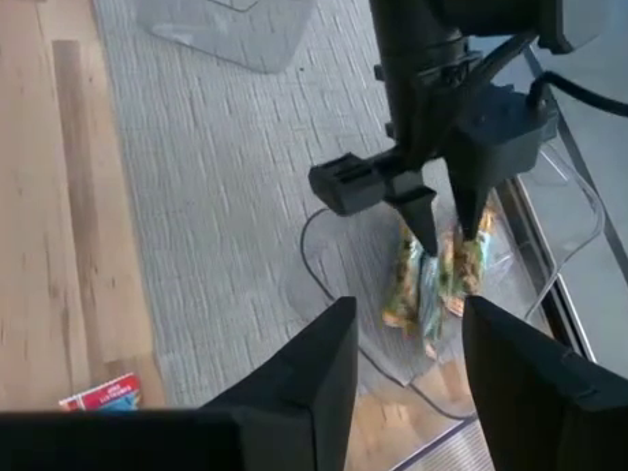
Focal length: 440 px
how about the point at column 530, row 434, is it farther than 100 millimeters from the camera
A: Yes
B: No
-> B
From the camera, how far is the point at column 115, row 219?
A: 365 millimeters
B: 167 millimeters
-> A
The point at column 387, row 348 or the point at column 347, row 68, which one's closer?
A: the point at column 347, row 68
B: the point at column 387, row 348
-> B
